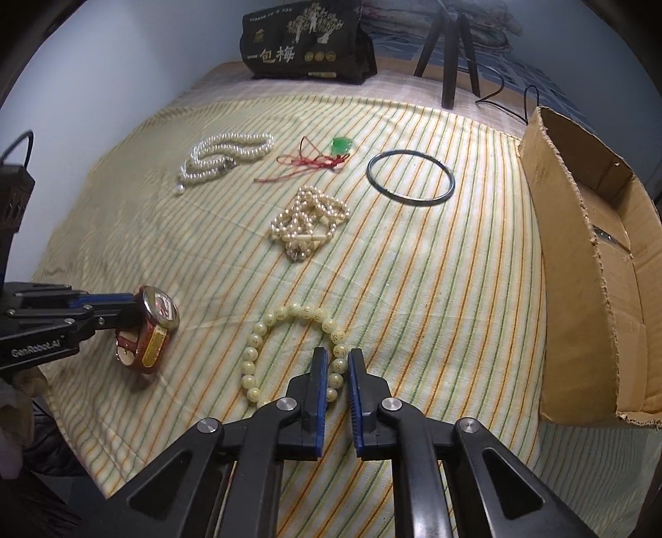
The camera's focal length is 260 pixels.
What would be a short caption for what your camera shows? Robot grippers over jewellery on striped fabric
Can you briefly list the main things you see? Beaded jewellery, dark ring, green pendant on red cord, small red tin-like item, cardboard box, black bag, gripper jaws
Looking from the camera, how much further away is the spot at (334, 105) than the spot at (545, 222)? 11.1 centimeters.
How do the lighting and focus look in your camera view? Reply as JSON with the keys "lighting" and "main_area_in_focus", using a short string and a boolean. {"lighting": "moderate indoor light, darker toward the edges", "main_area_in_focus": true}
